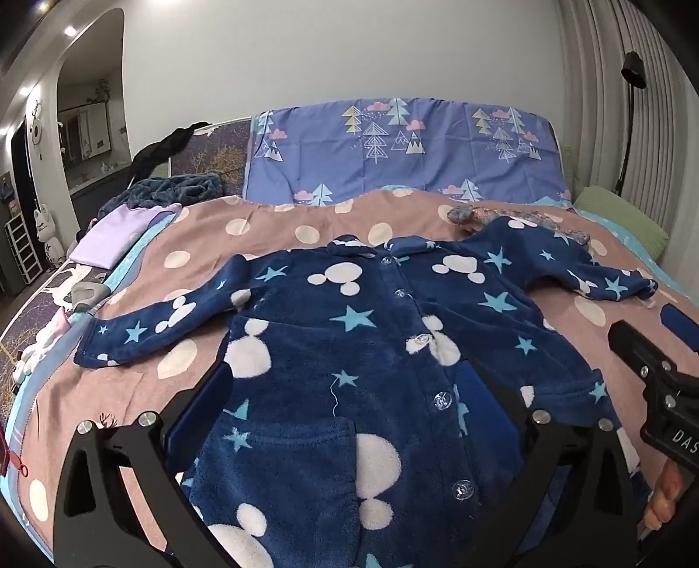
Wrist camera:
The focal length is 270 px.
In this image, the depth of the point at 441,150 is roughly 98.2 centimetres.
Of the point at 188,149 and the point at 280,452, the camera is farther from the point at 188,149.
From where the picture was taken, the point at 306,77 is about 96.8 centimetres away.
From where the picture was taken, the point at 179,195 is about 90.5 centimetres away.
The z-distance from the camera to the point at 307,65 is 93.9 centimetres.
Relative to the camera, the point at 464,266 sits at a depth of 40.5 centimetres.
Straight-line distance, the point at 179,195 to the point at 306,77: 78.7 centimetres.
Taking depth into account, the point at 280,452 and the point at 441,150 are 115.5 centimetres apart.
